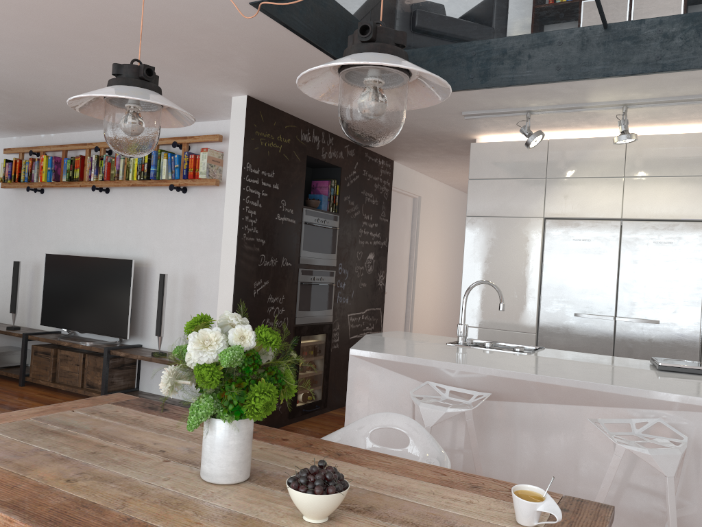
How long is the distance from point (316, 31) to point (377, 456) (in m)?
2.30

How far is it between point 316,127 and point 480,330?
2182mm

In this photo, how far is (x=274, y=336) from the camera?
159 centimetres

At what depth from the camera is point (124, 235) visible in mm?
5694

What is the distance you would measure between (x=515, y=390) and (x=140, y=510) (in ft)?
6.76

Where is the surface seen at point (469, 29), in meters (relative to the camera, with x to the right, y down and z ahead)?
(0.72, -1.41, 3.68)

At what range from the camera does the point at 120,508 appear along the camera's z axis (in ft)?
4.52

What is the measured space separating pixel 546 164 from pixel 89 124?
4.13 metres

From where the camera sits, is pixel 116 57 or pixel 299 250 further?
pixel 299 250

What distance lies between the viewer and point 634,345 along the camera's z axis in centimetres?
444

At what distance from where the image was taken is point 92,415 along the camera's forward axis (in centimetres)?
215

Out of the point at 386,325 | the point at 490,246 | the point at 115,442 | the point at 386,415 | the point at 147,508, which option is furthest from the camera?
the point at 386,325

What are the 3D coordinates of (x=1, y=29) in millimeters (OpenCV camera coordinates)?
(-1931, -1294, 3361)

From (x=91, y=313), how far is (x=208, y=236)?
4.63 ft

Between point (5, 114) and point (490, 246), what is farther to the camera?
point (5, 114)

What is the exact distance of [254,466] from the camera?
1.72 meters

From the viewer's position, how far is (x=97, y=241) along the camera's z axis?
5874 millimetres

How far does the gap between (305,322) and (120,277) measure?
1.73 m

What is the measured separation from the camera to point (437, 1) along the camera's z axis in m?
3.33

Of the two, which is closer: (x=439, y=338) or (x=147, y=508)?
(x=147, y=508)

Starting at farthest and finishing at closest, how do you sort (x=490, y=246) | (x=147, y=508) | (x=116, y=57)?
(x=490, y=246)
(x=116, y=57)
(x=147, y=508)

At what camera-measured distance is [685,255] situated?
14.1 ft

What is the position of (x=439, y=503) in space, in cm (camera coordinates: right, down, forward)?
(22, 61, 154)
